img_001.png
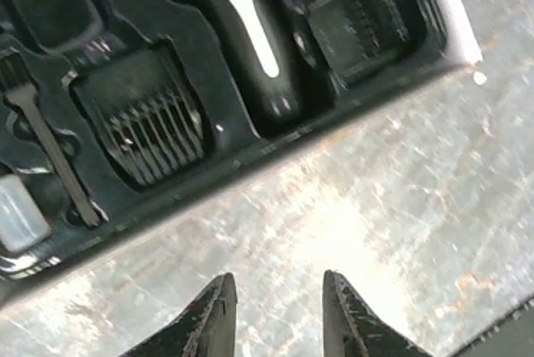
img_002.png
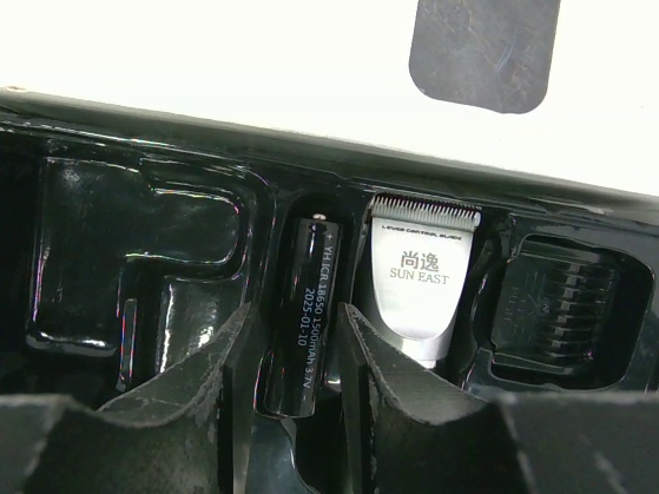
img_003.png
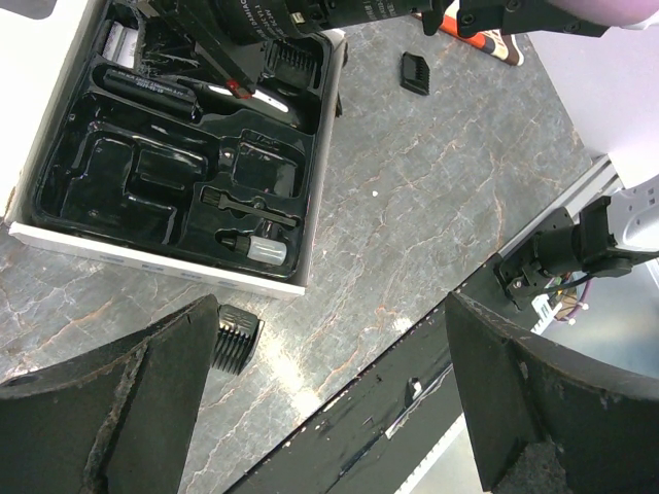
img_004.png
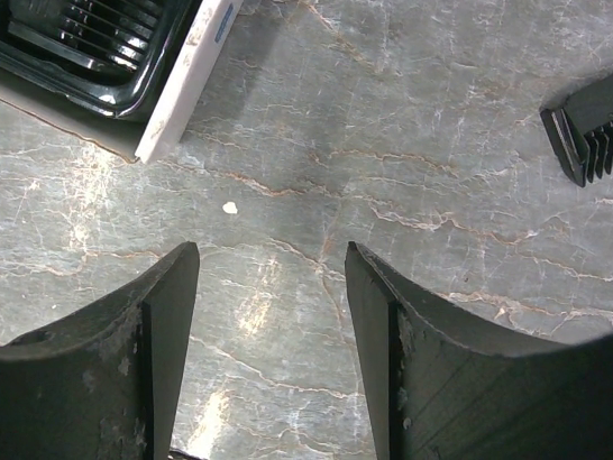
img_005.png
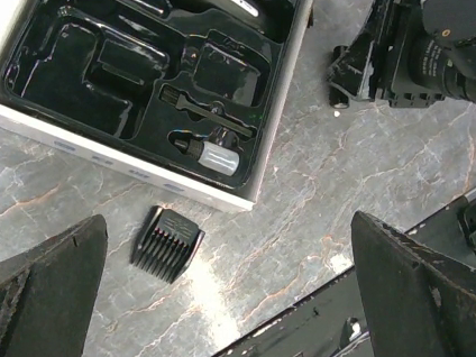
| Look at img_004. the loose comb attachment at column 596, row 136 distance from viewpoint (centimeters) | 21 |
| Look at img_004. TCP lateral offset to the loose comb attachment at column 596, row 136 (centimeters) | right 15 |
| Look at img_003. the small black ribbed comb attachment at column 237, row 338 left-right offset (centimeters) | left 8 |
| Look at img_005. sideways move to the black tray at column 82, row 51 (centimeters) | left 12 |
